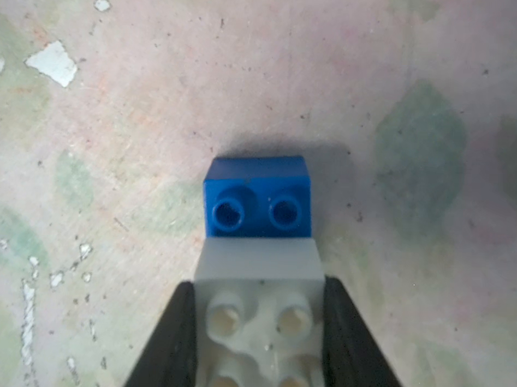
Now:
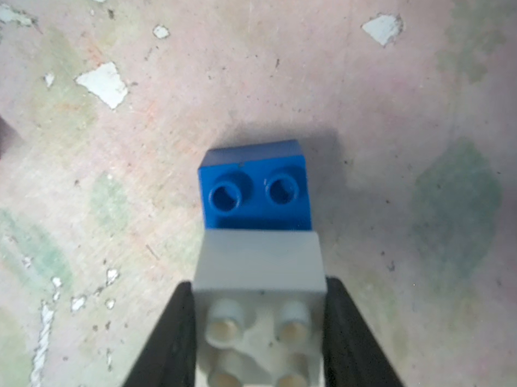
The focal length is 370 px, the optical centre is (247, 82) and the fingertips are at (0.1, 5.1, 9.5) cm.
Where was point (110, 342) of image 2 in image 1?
[91, 314]
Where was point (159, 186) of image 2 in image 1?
[119, 158]
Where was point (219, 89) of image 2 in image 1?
[167, 56]
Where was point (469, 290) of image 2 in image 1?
[441, 234]
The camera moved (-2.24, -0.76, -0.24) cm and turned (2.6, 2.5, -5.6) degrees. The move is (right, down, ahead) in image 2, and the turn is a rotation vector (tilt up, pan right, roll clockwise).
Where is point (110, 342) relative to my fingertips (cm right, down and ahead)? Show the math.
In image 1: (91, 314)
Lens distortion: small
With the camera's turn undone = (91, 314) rotated by (-2.6, -2.5, 5.6) degrees = (43, 325)
Parallax in x = 43 - 110 = -67 px
Pixels from centre = 43 - 247 = -204 px
Depth = (focal length × move right - pixels from centre × move ahead) / parallax = (370 × (-2.24) - (-204) × (-0.24)) / (-67) = (-828.8 - 48.96) / (-67) = -877.76 / (-67) = 13.1 cm
Right of the camera ≈ -4.9 cm
Down from the camera ≈ 8.6 cm
From the fingertips = (right, down, depth) - fingertips = (-4.9, 8.6, 13.1) - (0.1, 5.1, 9.5) = (-5.0, 3.5, 3.6) cm
Is that point where the fingertips would close? no
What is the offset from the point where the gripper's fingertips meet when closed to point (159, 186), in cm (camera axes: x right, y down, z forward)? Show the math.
In image 1: (119, 158)
Lens distortion: small
With the camera's turn undone = (119, 158) rotated by (-2.6, -2.5, 5.6) degrees = (91, 163)
Parallax in x = 91 - 159 = -68 px
Pixels from centre = 91 - 247 = -156 px
Depth = (focal length × move right - pixels from centre × move ahead) / parallax = (370 × (-2.24) - (-156) × (-0.24)) / (-68) = (-828.8 - 37.44) / (-68) = -866.24 / (-68) = 12.7 cm
Right of the camera ≈ -3.0 cm
Down from the camera ≈ 3.3 cm
From the fingertips = (right, down, depth) - fingertips = (-3.0, 3.3, 12.7) - (0.1, 5.1, 9.5) = (-3.1, -1.8, 3.2) cm
Is that point where the fingertips would close? no
